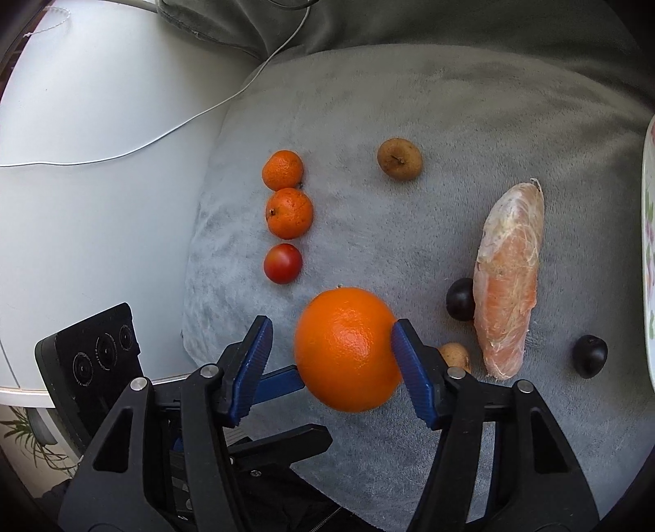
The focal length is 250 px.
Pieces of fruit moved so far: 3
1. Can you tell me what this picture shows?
A robotic gripper with blue finger pads reaches around an orange on a soft grey fabric surface, with other small fruits scattered nearby.
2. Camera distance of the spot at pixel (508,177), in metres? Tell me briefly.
Roughly 0.114 meters.
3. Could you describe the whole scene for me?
A black gripper with blue pads is positioned around an orange on a plush grey cover. Nearby lie smaller orange fruits, a red tomato, round brown items, dark oval fruits and a peeled citrus segment. A white surface with a thin cable running across it is on the left, and the edge of a patterned plate or tray shows on the right.
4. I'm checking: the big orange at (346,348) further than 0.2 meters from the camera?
no
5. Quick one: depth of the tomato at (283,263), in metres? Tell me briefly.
Around 0.196 meters.
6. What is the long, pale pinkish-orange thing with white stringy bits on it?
It looks like a peeled citrus segment.
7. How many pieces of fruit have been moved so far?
3 pieces
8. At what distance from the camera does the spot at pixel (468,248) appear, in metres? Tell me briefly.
Depth: 0.131 meters.
